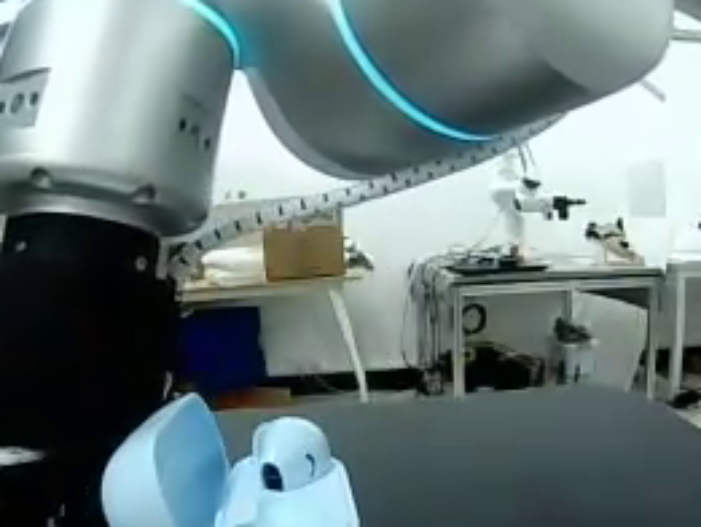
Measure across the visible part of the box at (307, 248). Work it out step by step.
Actual span ≈ 34.6 cm
Endpoints: (263, 254), (343, 245)
Span in pixels = √((343 - 263)² + (254 - 245)²) = 81 px
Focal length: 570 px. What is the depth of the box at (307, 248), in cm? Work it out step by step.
Depth = focal length · actual span / span in pixels = 570 · 34.6 / 81 = 243.5 cm
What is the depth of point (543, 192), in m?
2.767
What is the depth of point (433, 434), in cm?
55.2
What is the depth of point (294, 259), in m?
2.425
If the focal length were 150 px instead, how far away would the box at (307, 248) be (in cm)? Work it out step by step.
Depth = focal length · actual span / span in pixels = 150 · 34.6 / 81 = 64.1 cm
